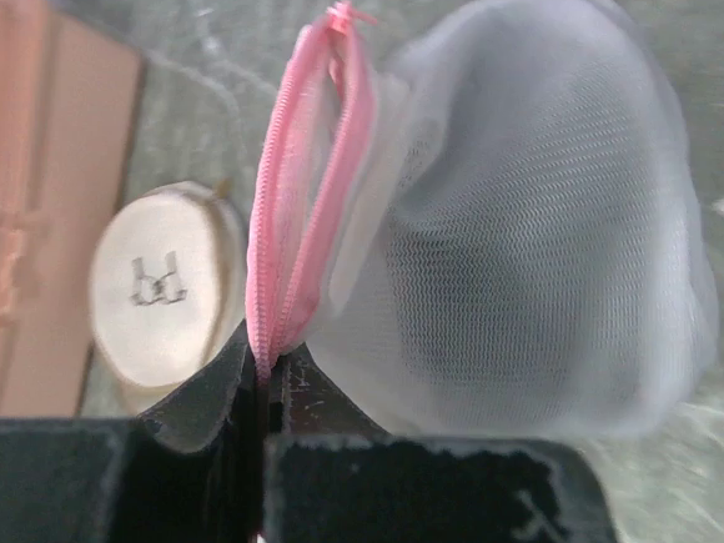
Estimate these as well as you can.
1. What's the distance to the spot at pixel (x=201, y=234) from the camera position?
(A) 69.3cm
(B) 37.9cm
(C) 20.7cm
(B) 37.9cm
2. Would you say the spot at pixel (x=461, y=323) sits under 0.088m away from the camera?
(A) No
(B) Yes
(A) No
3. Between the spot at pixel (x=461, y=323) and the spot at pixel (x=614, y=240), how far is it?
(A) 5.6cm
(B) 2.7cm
(A) 5.6cm
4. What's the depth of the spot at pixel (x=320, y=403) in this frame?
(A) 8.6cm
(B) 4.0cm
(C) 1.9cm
(A) 8.6cm
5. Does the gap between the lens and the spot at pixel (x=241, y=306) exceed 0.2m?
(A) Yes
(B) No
(A) Yes
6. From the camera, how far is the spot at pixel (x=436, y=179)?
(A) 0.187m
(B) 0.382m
(A) 0.187m
